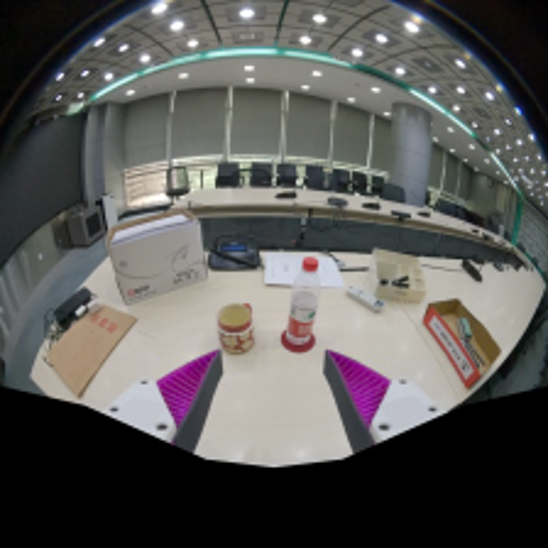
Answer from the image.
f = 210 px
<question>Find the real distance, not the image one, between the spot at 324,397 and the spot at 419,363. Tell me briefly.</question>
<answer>About 0.299 m, straight-line.</answer>
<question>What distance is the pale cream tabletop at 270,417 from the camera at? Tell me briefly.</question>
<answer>Roughly 0.350 m.</answer>
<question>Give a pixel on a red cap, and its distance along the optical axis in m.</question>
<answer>309,262, 0.415 m</answer>
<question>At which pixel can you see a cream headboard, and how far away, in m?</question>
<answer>This image doesn't seem to have a cream headboard in it.</answer>
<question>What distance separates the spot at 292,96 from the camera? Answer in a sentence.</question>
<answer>Its depth is about 3.939 m.</answer>
